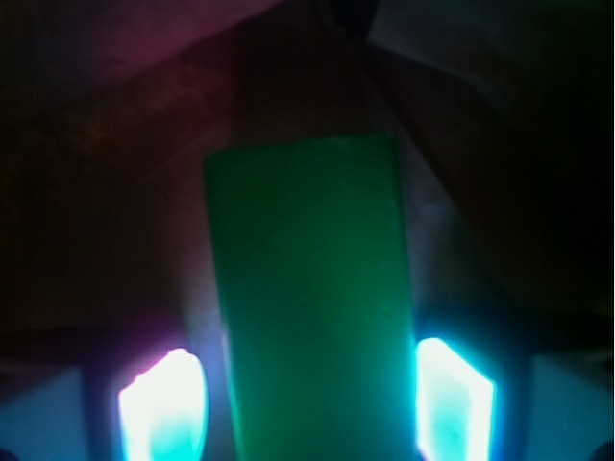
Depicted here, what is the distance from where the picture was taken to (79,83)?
0.082m

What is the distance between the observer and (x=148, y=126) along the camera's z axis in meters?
0.083

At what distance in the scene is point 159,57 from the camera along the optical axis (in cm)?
8.2

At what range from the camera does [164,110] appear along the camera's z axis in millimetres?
83

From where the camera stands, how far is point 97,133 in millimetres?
83

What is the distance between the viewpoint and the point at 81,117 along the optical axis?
83mm

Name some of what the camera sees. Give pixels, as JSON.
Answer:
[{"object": "dark green rectangular block", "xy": [309, 299]}]

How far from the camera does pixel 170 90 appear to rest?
0.083 meters

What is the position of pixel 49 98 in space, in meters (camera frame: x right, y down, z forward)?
(-0.067, -0.038, 0.082)

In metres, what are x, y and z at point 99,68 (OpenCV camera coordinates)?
(-0.053, -0.046, 0.082)

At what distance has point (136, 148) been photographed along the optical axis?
83mm
